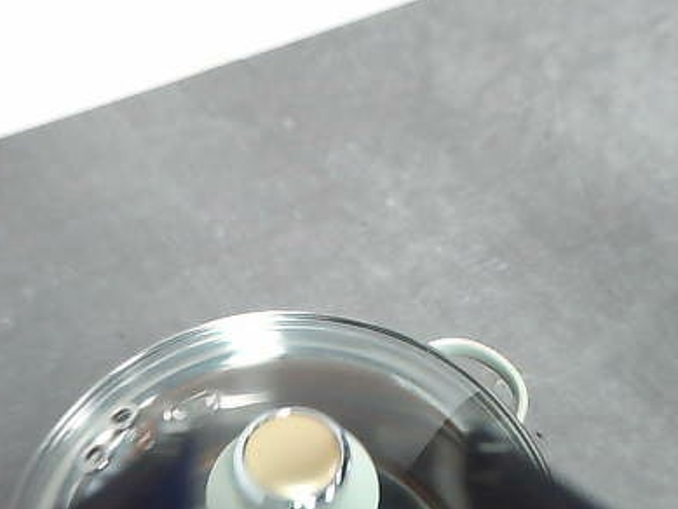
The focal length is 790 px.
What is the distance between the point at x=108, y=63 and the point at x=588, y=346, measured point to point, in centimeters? 51.5 cm
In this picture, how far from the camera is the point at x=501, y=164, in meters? 0.729 m
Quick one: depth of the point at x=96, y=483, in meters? 0.370 m
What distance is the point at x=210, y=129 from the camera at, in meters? 0.758 m
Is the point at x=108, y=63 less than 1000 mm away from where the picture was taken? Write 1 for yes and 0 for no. 1
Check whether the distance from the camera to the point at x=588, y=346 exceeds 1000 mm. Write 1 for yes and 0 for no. 0
